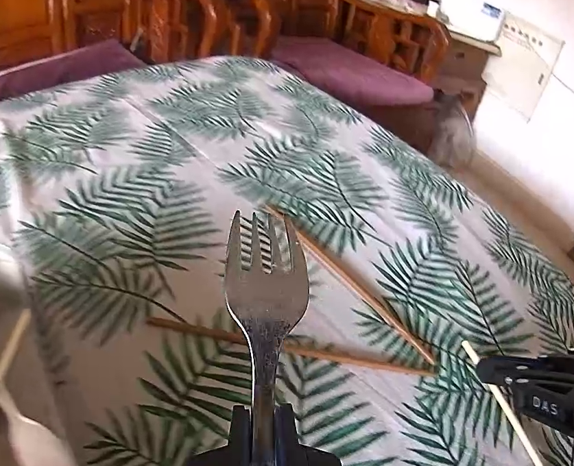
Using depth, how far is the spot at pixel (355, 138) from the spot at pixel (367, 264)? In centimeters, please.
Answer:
25.9 cm
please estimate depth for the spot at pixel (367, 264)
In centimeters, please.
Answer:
36.1 cm
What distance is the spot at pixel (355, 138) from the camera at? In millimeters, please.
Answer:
565 mm
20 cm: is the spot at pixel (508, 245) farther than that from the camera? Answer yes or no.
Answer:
yes
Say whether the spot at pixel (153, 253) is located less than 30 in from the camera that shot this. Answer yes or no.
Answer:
yes
